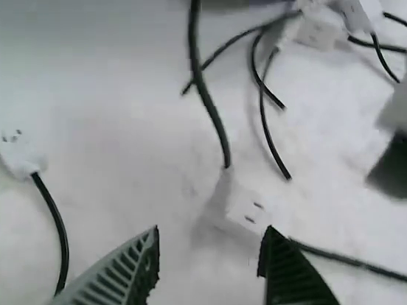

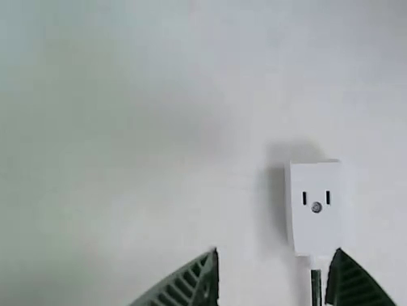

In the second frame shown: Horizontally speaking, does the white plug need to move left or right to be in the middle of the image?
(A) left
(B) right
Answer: (A)
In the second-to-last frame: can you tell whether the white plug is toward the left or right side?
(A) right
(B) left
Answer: (B)
